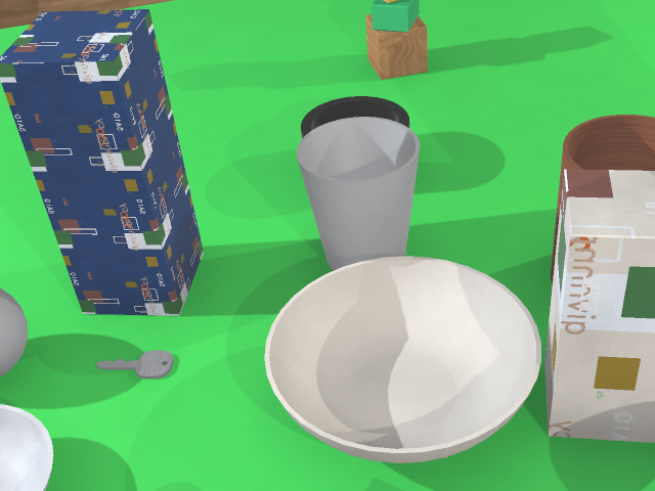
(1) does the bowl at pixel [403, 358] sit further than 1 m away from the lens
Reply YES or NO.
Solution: NO
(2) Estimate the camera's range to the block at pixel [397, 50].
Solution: 0.889 m
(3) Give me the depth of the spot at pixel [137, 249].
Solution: 0.600 m
